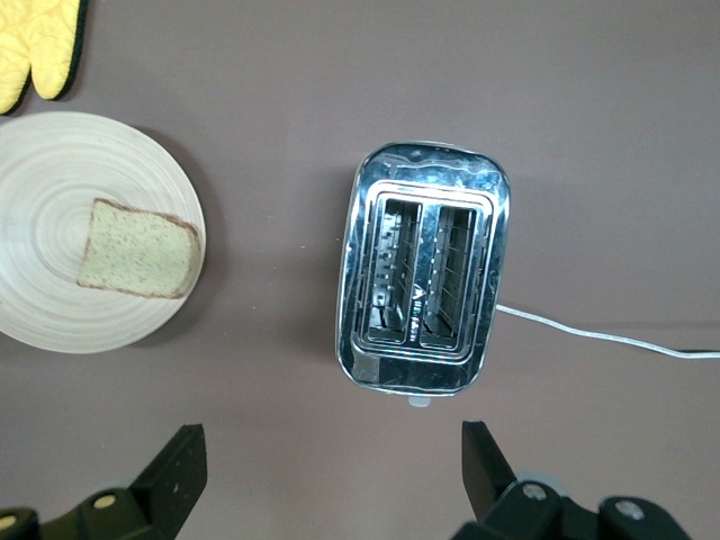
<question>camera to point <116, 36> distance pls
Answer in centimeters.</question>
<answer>Maybe 56.4cm.</answer>
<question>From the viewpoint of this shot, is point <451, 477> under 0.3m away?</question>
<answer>No</answer>
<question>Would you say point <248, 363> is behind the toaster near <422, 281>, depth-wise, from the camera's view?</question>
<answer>Yes</answer>
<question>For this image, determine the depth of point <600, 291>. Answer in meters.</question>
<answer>That's 0.604m.</answer>
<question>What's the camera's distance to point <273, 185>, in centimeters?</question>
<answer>58.6cm from the camera.</answer>
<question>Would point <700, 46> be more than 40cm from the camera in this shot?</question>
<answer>Yes</answer>
